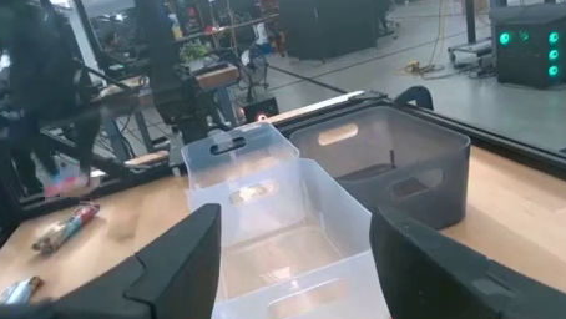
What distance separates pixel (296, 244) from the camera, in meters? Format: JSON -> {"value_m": 0.442}
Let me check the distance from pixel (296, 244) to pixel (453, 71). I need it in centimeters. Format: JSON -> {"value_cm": 461.9}
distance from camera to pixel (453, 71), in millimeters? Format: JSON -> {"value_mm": 4538}
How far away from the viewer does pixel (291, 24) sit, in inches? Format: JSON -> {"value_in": 171.8}
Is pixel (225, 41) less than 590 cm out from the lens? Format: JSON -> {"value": true}
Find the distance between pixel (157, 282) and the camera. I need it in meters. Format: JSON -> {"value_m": 0.064}
